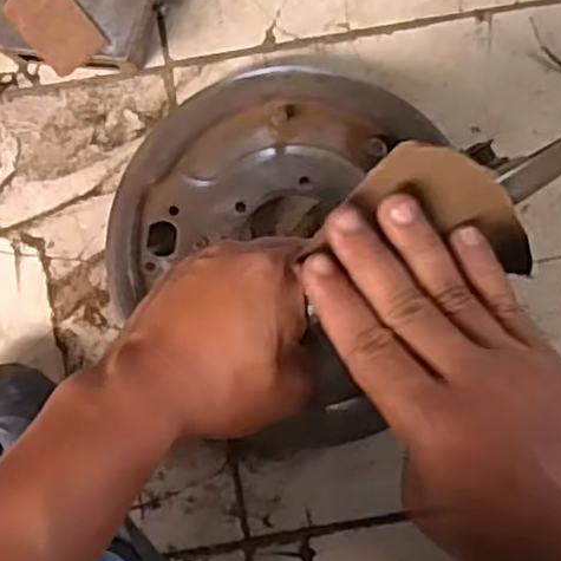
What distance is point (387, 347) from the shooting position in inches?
12.64

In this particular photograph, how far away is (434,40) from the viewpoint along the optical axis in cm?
69.5

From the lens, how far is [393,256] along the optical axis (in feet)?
1.096

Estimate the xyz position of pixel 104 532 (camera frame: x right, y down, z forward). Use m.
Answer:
(-0.065, 0.091, 0.294)

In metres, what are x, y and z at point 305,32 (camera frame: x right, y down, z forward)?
(0.021, -0.221, 0.687)

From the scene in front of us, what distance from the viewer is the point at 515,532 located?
0.980 ft

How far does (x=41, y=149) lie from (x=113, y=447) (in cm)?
43.3

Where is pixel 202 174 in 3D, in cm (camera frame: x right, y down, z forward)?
(-6.6, -9.0, 64.8)

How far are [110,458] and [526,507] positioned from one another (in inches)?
5.86

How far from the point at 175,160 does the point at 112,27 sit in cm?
11.9

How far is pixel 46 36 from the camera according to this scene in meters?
0.609

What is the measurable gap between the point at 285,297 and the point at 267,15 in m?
0.418

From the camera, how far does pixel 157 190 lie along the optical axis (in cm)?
64.4

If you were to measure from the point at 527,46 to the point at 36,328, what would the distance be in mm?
489

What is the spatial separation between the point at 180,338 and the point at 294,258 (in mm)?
60

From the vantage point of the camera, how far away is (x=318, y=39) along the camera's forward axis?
687 mm

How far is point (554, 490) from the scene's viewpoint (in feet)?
0.978

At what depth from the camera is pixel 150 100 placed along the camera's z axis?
2.214ft
